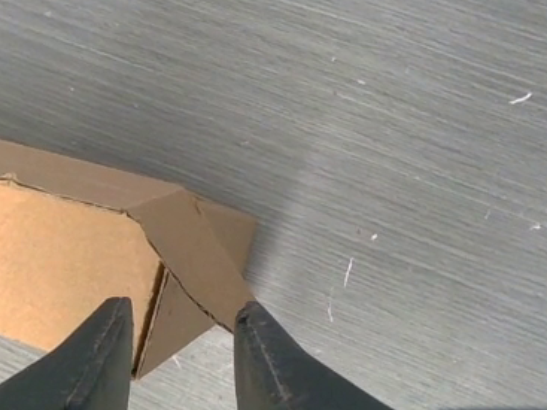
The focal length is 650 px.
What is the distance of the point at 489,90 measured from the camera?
38.5cm

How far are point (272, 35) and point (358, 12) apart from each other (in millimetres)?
52

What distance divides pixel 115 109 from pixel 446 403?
261 mm

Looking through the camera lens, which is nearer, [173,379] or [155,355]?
[155,355]

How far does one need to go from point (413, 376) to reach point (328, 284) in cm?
6.9

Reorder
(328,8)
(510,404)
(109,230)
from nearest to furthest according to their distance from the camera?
(109,230)
(510,404)
(328,8)

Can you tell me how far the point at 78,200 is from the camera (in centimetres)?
20.3

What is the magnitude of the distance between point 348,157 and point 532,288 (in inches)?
4.88

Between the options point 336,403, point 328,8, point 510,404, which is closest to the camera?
point 336,403

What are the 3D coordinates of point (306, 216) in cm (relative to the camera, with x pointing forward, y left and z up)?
(38.4, -1.8, -0.7)

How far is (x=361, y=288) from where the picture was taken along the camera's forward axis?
37.7cm

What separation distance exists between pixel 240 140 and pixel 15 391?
31.3 centimetres

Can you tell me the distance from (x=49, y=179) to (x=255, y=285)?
0.19 metres

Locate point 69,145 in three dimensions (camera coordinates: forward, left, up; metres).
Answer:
(0.399, 0.130, 0.038)

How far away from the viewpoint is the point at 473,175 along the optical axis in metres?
0.38

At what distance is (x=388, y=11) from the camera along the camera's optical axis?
15.51 inches

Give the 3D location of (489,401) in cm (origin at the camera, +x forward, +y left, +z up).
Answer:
(36.6, -11.7, -10.9)

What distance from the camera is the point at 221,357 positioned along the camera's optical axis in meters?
0.38

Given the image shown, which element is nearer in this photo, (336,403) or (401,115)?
(336,403)

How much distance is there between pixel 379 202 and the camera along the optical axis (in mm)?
382

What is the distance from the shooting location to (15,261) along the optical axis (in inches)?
8.09

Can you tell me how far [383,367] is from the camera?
0.37 meters
